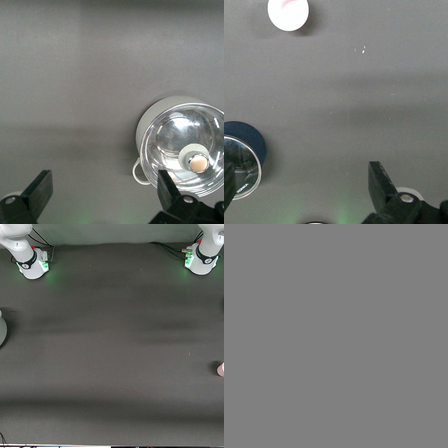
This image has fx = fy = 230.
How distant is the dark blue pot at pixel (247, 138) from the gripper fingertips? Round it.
around 0.40 m

